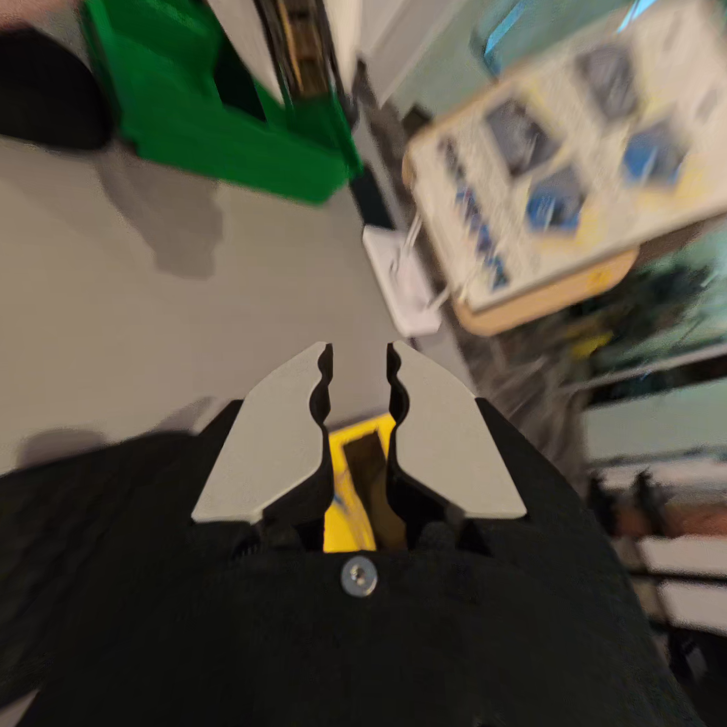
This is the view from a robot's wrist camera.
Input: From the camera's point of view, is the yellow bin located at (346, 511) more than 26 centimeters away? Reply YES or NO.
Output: YES
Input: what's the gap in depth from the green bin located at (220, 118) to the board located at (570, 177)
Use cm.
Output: 10.3
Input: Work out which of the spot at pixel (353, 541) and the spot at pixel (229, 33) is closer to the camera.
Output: spot at pixel (229, 33)
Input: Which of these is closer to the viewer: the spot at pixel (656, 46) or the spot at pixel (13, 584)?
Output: spot at pixel (13, 584)
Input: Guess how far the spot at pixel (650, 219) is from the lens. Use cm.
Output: 39.4
